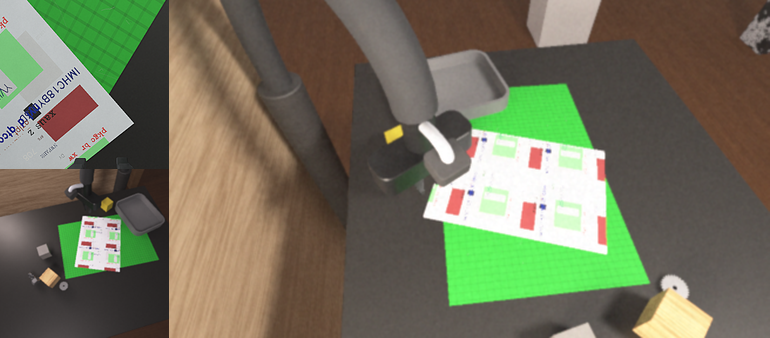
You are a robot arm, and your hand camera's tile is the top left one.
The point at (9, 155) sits 21 centimetres from the camera.
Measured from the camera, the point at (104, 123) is 20 centimetres away.
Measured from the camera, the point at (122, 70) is 19 centimetres away.
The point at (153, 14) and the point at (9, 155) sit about 18 centimetres from each other.
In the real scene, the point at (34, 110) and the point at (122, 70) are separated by 9 centimetres, point to point.
